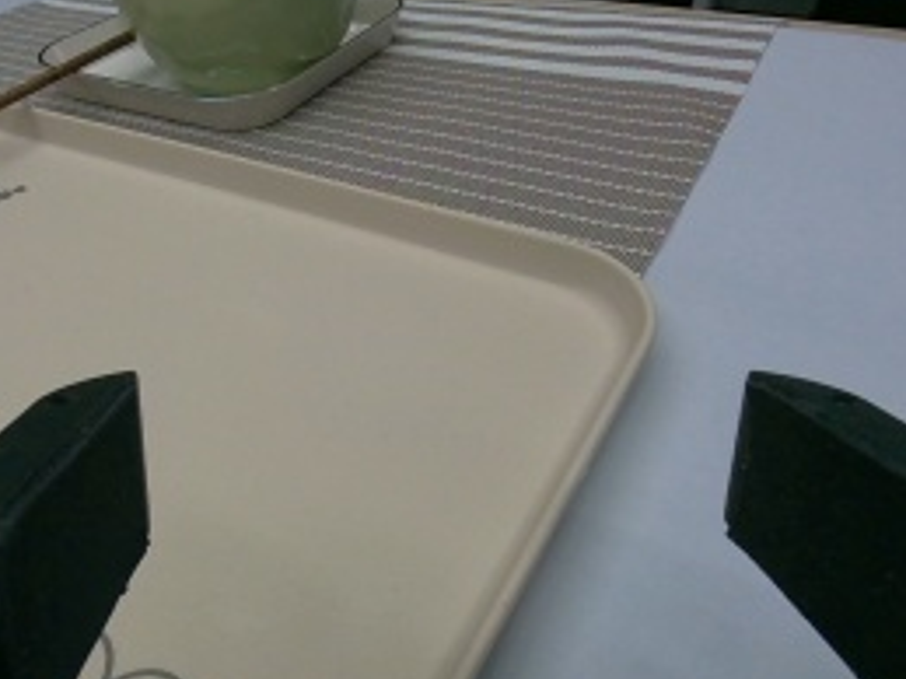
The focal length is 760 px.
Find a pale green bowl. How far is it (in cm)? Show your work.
Pixel: (236, 22)
Opposite edges: (131, 19), (348, 19)
Size in pixels = 348 - 131 = 217 px
Actual size ≈ 9.2 cm
Distance from the camera = focal length · actual size / size in pixels = 760 · 9.2 / 217 = 32.2 cm
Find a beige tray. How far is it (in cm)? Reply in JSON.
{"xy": [383, 348], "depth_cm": 21.7}
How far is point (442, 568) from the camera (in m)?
0.162
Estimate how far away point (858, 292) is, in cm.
22.2
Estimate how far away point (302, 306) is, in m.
0.234
